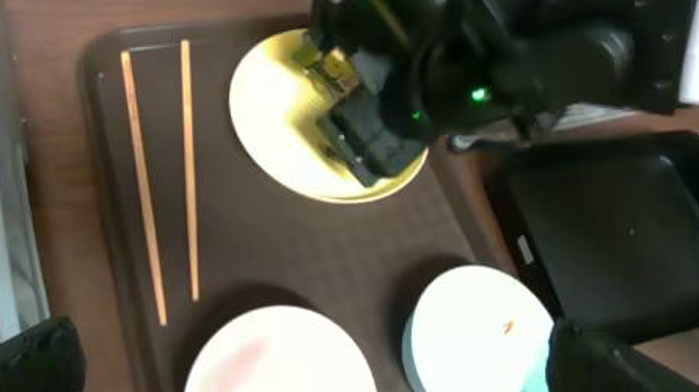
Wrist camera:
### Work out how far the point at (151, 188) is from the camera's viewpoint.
38.9 centimeters

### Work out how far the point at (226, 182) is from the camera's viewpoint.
41.2 centimeters

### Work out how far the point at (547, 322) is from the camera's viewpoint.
40.5 centimeters

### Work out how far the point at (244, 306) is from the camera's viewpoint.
37.5 centimeters

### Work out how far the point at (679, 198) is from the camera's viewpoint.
56.5 centimeters

